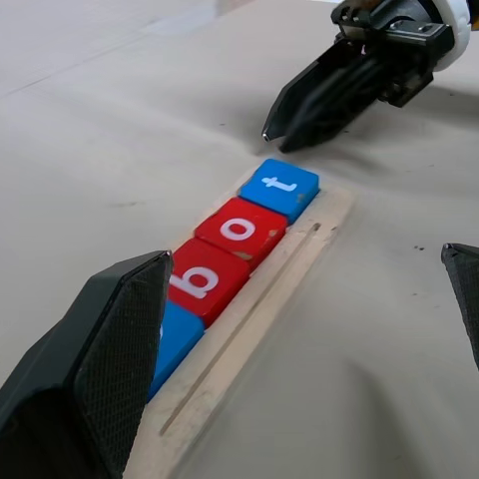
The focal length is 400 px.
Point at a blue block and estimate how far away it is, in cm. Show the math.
Pixel: (279, 187)
Opposite edges: (255, 172), (308, 202)
Size in pixels = √((308 − 255)² + (202 − 172)²) = 61 px
Actual size ≈ 3.2 cm
Distance from the camera = focal length × actual size ÷ size in pixels = 400 × 3.2 ÷ 61 = 21.0 cm
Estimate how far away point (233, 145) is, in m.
0.246
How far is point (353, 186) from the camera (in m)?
0.216
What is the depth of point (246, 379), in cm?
13.2
